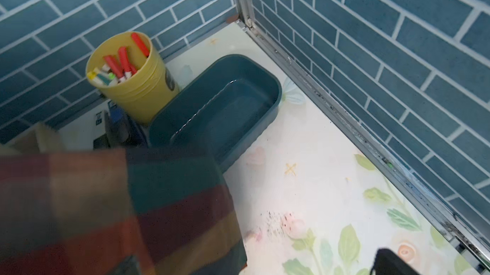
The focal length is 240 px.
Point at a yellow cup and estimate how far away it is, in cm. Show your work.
Location: (133, 84)
Opposite edges: (110, 100), (156, 51)
Span in the image = sqrt((156 - 110)**2 + (100 - 51)**2) = 67 px
True span ~ 11.2 cm
Depth = focal length * true span / span in the image = 240 * 11.2 / 67 = 40.1 cm
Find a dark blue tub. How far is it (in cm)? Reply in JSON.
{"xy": [222, 110], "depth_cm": 51.9}
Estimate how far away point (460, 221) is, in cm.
38.0
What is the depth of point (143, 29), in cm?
57.0
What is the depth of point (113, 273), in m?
0.080
